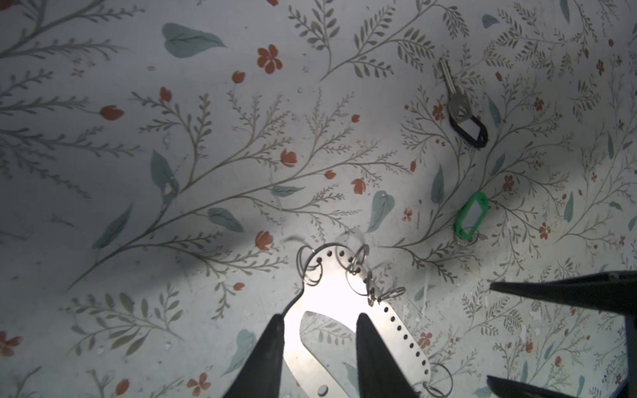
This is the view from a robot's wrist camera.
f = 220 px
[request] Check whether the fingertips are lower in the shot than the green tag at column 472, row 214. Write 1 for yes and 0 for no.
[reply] 1
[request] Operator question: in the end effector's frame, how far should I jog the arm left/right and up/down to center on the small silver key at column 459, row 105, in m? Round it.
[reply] 0.12 metres to the right; 0.07 metres up
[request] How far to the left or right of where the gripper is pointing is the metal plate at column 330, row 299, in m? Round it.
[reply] 0.01 metres to the right
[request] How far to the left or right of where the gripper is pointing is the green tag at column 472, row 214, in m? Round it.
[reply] 0.14 metres to the right
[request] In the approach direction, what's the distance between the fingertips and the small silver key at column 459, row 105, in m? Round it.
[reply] 0.14 metres
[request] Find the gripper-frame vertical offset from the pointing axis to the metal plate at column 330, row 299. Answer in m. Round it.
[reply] 0.05 metres down
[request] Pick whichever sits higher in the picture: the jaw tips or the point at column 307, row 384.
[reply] the jaw tips
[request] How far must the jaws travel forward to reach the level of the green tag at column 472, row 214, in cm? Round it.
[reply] 11 centimetres
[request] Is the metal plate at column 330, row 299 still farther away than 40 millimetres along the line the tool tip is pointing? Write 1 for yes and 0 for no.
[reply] 1
